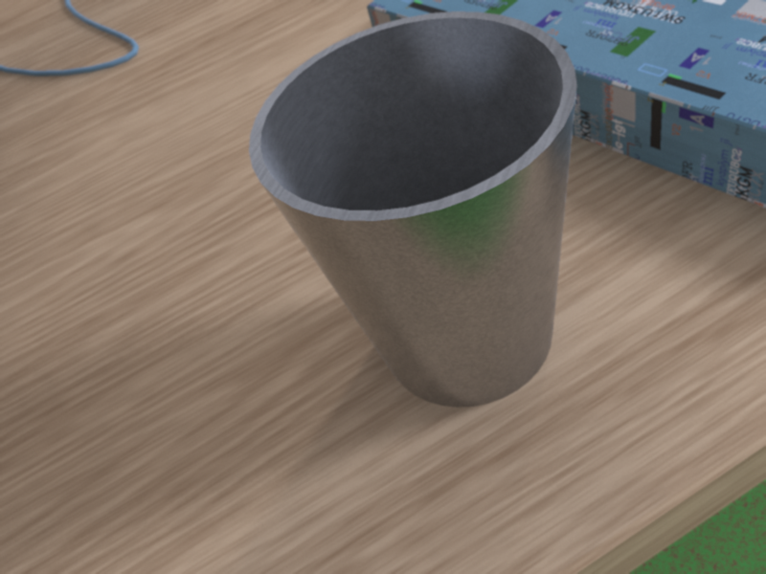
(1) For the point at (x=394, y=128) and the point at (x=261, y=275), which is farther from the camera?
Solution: the point at (x=261, y=275)
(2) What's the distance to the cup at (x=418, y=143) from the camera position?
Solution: 22.5 centimetres
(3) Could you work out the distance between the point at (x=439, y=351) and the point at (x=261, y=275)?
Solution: 11.2 centimetres
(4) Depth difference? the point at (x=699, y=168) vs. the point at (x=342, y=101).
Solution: 4.9 centimetres
